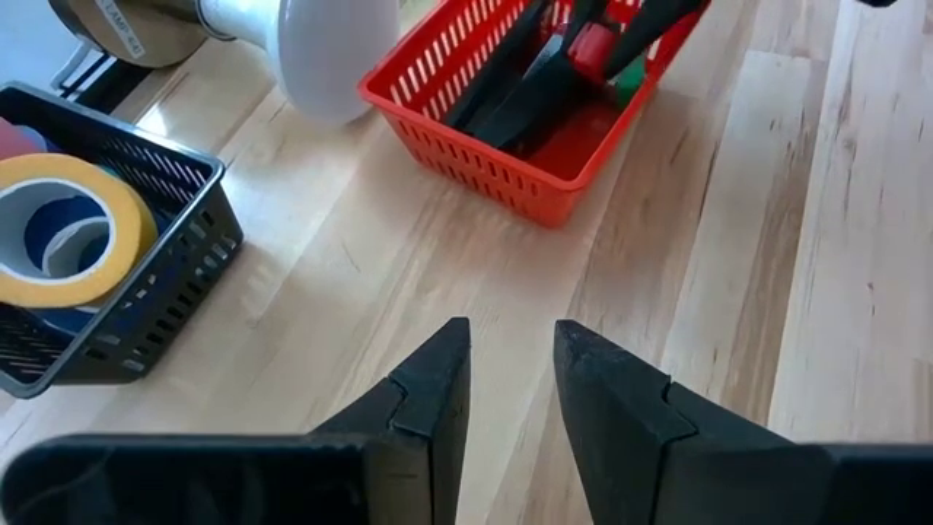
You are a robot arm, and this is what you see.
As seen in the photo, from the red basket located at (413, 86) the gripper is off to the right.
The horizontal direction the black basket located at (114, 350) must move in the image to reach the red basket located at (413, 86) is right.
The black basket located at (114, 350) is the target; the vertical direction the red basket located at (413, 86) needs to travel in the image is down.
